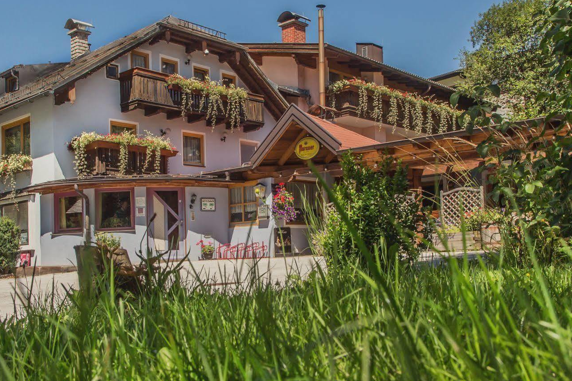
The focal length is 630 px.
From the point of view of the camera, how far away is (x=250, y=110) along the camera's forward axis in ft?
80.2

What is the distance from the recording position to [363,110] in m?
26.4

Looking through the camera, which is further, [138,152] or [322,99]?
[322,99]

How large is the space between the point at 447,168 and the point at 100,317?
5.02 meters

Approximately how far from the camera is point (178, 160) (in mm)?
22944

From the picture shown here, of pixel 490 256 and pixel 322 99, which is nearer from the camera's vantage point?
pixel 490 256

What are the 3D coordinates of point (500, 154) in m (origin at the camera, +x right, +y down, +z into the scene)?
(1.89, -0.32, 5.81)

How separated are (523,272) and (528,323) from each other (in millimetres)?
1335

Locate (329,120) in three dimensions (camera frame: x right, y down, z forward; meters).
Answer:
(1.78, -2.89, 26.33)

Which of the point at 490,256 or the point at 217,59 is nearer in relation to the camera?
the point at 490,256

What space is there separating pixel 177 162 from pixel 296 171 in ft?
21.2

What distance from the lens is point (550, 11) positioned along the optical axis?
492 cm

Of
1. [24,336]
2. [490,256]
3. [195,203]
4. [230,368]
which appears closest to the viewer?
[230,368]

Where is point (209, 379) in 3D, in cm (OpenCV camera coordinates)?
(-13, 31, 103)

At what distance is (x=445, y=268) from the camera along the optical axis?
111 inches

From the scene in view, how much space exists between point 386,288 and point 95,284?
1833mm

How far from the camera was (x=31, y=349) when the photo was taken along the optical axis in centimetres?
150

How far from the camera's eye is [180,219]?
21.2 metres

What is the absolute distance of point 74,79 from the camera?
18.9 metres

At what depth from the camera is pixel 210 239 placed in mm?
21589

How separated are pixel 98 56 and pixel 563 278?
20.1 m

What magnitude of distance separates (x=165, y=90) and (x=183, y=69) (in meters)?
1.96

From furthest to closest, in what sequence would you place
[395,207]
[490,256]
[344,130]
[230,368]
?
[344,130] > [395,207] > [490,256] > [230,368]
